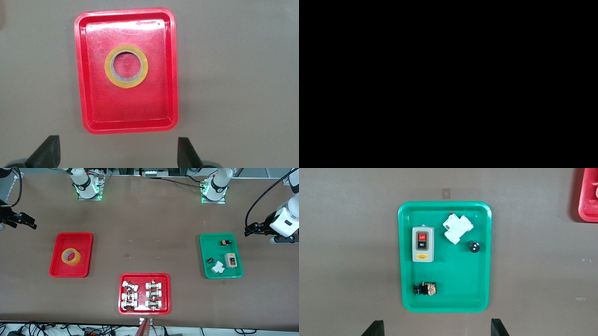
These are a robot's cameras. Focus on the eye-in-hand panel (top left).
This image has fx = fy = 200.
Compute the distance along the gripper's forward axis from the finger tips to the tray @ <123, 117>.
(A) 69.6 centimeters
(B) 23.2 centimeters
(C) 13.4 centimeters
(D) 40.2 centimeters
D
